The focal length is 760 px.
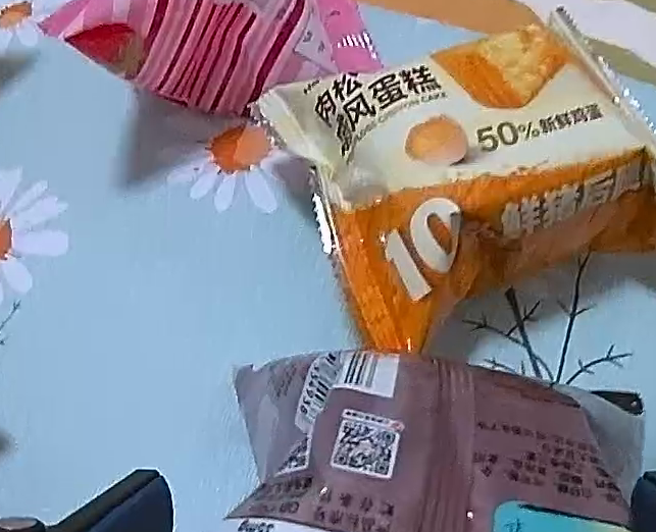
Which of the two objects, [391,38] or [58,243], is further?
[391,38]

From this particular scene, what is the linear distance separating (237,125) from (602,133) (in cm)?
13.3

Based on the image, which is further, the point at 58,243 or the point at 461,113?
the point at 58,243

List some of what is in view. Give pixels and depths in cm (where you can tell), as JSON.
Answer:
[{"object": "orange cake packet", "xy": [488, 183], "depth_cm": 18.6}, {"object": "brown packet", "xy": [437, 479]}]

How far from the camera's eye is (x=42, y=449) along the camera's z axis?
207 millimetres

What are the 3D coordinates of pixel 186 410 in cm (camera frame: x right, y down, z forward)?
(-4.1, 4.1, 21.3)

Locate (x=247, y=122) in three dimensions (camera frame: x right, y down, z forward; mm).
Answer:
(-30, -52, 273)

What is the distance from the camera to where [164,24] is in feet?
0.741

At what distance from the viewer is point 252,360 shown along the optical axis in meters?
0.221

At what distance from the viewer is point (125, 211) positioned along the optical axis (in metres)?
0.253

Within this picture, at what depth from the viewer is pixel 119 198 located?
25.7 cm

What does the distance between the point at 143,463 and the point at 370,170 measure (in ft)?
0.334

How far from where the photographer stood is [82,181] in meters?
0.261

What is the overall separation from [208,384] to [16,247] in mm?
89

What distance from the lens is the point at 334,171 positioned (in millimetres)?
217

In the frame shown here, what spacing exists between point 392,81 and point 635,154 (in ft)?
0.227

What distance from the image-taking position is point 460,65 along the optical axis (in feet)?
0.681

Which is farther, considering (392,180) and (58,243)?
(58,243)
